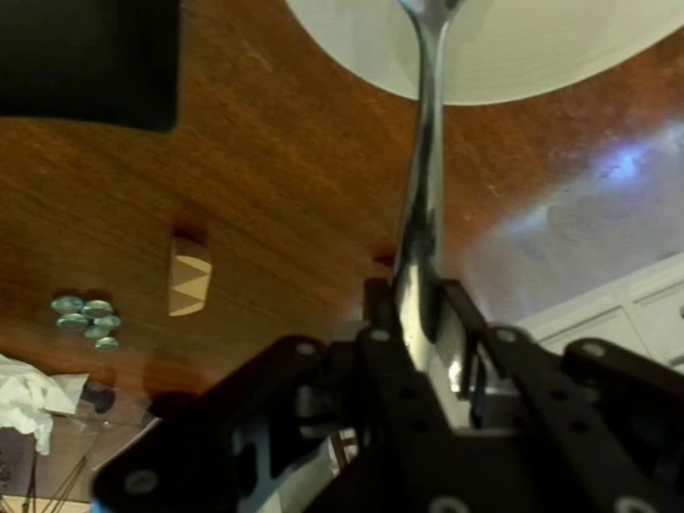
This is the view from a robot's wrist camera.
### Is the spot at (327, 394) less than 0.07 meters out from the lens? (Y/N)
N.

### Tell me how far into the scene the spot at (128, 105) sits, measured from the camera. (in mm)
The depth is 207 millimeters.

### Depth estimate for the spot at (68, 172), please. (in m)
The spot at (68, 172) sits about 0.268 meters away.

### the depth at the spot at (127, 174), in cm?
27.8 centimeters from the camera.

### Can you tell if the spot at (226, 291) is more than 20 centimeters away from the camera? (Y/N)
Y.

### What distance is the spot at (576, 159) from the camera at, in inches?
13.8 inches from the camera.

